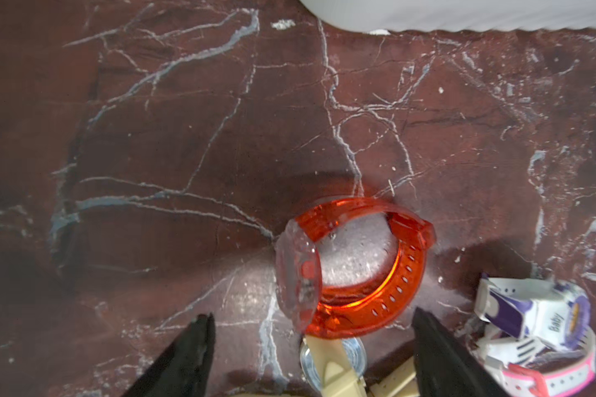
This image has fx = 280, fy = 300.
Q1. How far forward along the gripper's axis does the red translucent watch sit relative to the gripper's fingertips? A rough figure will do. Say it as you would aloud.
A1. thirty-eight millimetres

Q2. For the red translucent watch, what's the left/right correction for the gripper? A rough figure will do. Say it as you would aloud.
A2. right: seventeen millimetres

